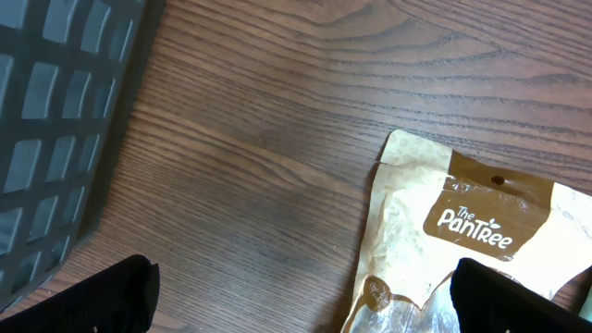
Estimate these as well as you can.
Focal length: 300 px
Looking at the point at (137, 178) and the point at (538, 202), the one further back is the point at (137, 178).
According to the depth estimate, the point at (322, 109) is 0.225 meters from the camera.
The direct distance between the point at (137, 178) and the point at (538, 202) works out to 0.300 meters.
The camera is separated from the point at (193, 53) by 0.229 meters.
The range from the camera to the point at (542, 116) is 0.210 meters.
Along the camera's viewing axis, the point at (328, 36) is 0.218 meters out.
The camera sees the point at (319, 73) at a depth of 0.222 meters.
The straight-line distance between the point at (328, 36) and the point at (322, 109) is 0.053 meters.
